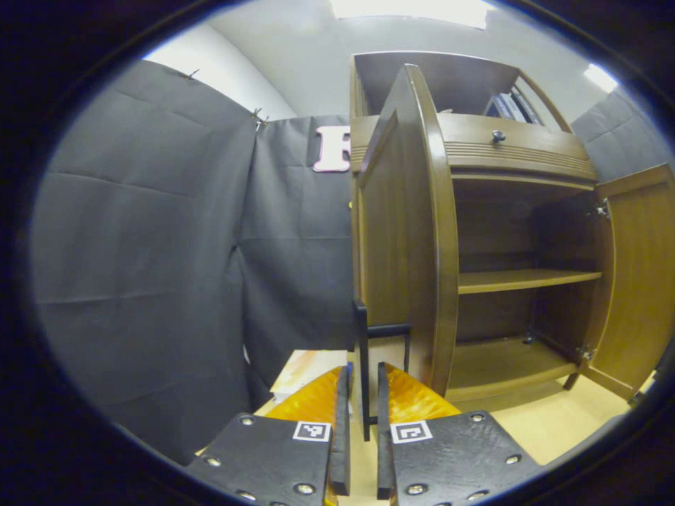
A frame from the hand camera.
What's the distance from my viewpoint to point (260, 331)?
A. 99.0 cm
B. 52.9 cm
A
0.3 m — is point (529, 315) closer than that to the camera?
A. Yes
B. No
B
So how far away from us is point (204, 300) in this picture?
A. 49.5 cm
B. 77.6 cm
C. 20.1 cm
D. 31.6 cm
B
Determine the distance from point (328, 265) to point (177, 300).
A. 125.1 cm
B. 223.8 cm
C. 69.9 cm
C
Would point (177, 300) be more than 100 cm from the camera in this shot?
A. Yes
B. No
B
